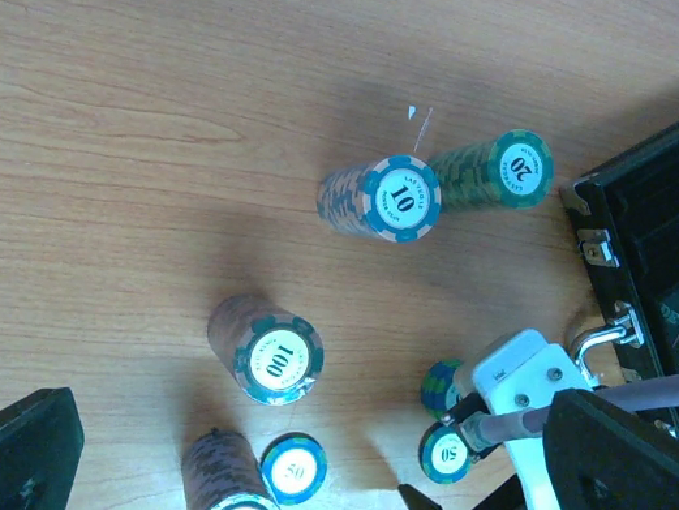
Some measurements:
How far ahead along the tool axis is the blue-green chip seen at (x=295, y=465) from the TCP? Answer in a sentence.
In the pointing direction, the distance still to close between the jaws and the blue-green chip seen at (x=295, y=465) is 13.5 centimetres.
